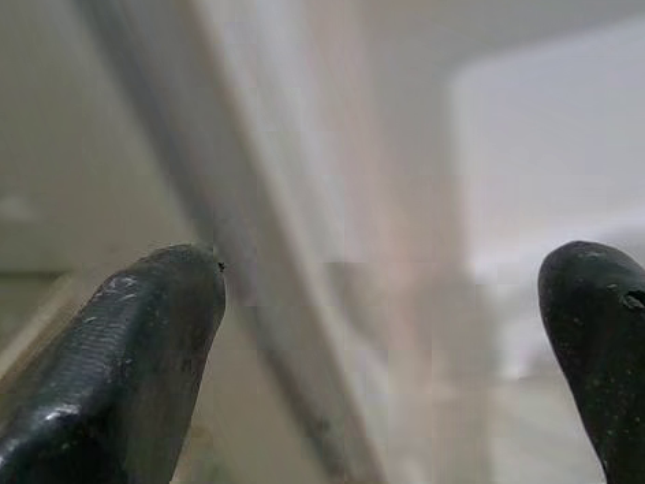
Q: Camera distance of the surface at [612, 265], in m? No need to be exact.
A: 0.08 meters
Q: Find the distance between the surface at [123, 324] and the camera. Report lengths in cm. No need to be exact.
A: 7 centimeters
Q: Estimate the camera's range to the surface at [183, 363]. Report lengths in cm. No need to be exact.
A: 8 centimeters
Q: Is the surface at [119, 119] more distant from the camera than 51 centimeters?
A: no
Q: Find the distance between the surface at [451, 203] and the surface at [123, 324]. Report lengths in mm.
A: 222 millimeters
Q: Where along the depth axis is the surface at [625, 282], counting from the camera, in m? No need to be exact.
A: 0.08 meters
